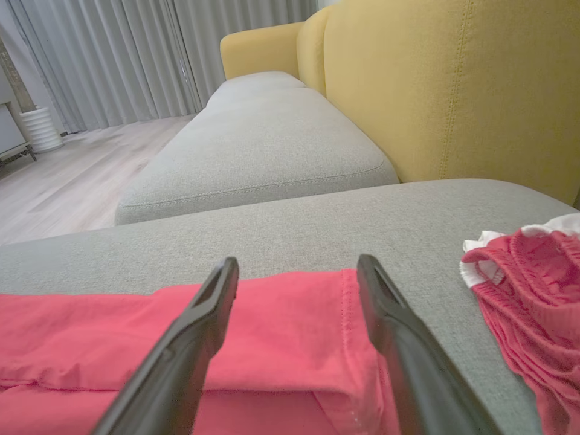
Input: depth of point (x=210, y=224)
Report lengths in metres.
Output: 0.344 m
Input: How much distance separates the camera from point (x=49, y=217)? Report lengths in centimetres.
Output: 141.8 cm
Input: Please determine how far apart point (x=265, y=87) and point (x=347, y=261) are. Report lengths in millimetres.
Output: 1481 mm
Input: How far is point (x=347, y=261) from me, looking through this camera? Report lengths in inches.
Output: 9.6 in
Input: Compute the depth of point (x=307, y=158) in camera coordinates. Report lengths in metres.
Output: 0.569 m
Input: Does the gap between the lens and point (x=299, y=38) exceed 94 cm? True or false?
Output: true
